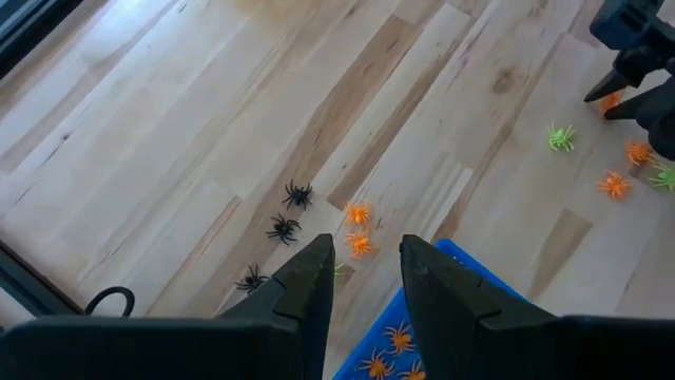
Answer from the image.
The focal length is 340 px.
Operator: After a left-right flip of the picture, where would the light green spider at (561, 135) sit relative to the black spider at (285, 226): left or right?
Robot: left
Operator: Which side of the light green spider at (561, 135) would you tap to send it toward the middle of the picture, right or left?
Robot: right
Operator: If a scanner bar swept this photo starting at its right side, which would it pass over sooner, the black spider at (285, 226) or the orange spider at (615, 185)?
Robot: the orange spider
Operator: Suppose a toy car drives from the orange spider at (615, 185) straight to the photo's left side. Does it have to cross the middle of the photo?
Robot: yes
